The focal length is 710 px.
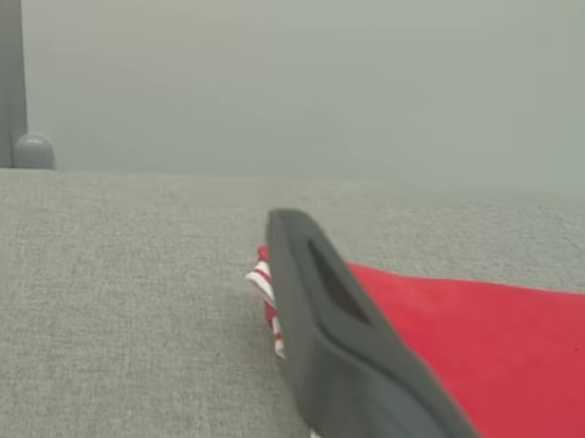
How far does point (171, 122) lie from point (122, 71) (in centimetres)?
7.3

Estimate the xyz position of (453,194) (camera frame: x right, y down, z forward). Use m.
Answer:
(0.090, -0.015, 0.450)

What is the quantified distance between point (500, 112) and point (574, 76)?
0.230 ft

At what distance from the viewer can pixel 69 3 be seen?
604 mm

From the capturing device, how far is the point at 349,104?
714 millimetres

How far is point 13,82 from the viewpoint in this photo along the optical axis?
0.637 meters

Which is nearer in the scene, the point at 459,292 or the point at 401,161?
the point at 459,292

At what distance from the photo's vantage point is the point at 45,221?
1.142 ft

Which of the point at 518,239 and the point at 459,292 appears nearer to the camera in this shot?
the point at 459,292

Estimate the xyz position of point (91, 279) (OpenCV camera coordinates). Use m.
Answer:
(-0.089, 0.028, 0.313)

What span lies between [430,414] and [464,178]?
724mm

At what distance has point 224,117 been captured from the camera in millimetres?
698

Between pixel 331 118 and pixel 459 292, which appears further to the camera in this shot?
pixel 331 118

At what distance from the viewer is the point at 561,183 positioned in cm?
81.0

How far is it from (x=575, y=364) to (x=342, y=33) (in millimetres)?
446

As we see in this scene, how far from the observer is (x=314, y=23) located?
0.661 meters

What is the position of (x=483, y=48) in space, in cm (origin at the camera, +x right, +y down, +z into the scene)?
(17.0, -15.8, 70.9)

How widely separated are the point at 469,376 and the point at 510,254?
136 millimetres

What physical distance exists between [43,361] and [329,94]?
0.490 meters

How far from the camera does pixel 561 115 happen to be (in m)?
0.766

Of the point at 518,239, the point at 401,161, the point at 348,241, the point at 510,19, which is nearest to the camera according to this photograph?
the point at 348,241

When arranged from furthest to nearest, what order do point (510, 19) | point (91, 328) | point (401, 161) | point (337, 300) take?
1. point (401, 161)
2. point (510, 19)
3. point (91, 328)
4. point (337, 300)

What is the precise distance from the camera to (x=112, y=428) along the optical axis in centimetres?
24.8
